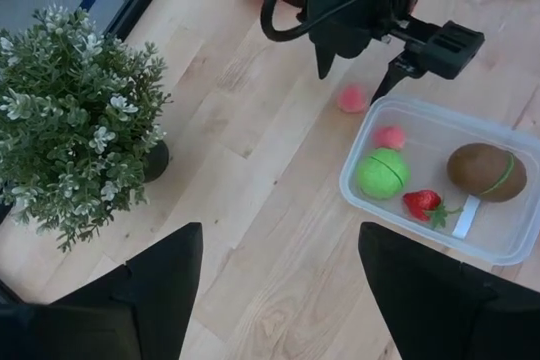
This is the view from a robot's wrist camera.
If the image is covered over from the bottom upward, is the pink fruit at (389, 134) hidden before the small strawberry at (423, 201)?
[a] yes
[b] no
b
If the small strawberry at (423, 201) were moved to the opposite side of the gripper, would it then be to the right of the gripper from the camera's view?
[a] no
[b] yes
a
